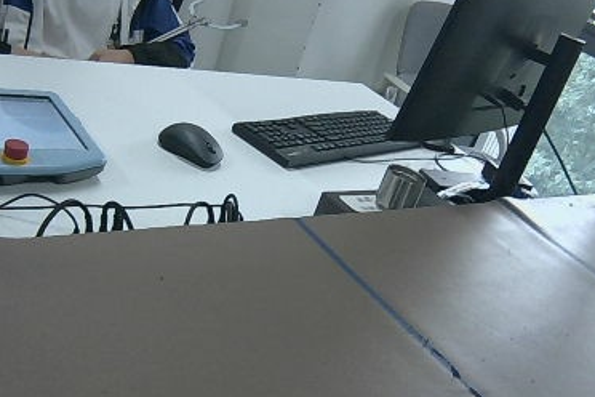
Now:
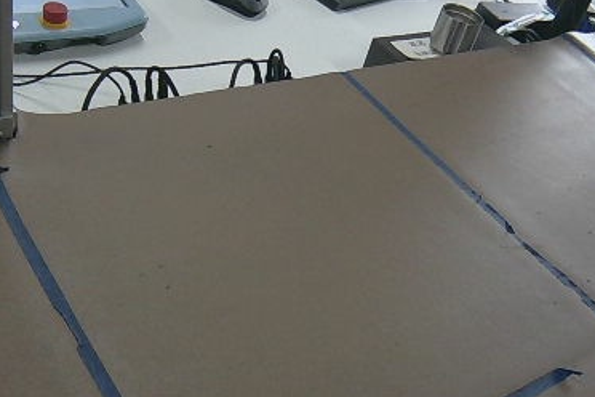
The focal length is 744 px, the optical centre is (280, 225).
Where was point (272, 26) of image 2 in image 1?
[226, 177]
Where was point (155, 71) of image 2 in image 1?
[112, 207]
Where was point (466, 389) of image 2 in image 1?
out of view
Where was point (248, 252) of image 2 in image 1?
[196, 382]
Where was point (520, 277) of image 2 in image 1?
out of view
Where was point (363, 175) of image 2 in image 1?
[313, 314]
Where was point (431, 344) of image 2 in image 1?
out of view
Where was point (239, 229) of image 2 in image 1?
[187, 359]
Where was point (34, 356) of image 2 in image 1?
out of view
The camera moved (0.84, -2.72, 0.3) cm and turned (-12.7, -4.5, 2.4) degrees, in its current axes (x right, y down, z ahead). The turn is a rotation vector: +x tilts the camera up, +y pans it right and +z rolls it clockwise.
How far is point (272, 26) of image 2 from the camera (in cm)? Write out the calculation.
In image 1: (226, 177)
Lens distortion: small
Without the rotation = (226, 177) rotated by (12.7, 4.5, -2.4) degrees = (278, 8)
Parallax in y = 8 - 26 = -18 px
Pixels from centre = 8 - 225 = -217 px
Depth = (focal length * move down - pixels from centre * move ahead) / parallax = (744 * (-2.72) - (-217) * 0.3) / (-18) = (-2023.68 - (-65.1)) / (-18) = -1958.58 / (-18) = 108.8 cm
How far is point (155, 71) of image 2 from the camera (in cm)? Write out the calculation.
In image 1: (112, 207)
Lens distortion: small
Without the rotation = (112, 207) rotated by (12.7, 4.5, -2.4) degrees = (165, 46)
Parallax in y = 46 - 71 = -25 px
Pixels from centre = 46 - 225 = -179 px
Depth = (focal length * move down - pixels from centre * move ahead) / parallax = (744 * (-2.72) - (-179) * 0.3) / (-25) = (-2023.68 - (-53.7)) / (-25) = -1969.98 / (-25) = 78.8 cm
